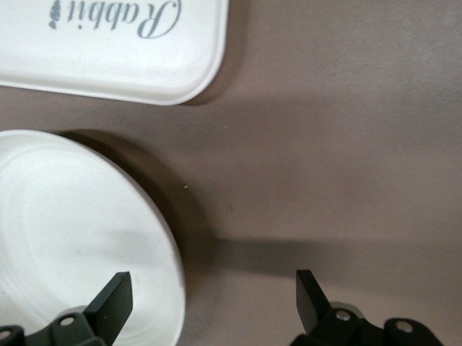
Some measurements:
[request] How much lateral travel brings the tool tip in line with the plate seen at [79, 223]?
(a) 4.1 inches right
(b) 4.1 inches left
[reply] (b)
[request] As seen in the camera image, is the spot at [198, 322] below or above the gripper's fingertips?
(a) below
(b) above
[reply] (a)
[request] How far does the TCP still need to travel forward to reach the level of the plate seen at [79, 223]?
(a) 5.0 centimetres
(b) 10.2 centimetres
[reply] (a)
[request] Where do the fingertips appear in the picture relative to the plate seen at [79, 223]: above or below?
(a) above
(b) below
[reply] (b)
